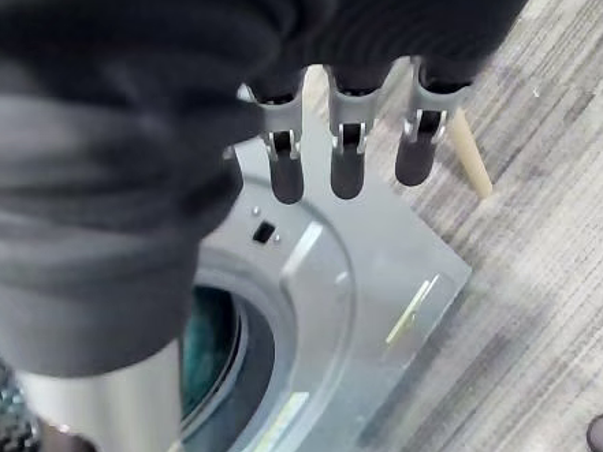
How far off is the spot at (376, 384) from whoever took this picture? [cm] 54.3cm
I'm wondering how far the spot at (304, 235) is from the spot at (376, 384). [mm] 301mm
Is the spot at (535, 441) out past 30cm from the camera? yes
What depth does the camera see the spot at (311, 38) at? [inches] 3.2in
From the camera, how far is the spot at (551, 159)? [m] 0.634m
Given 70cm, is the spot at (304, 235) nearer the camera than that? yes
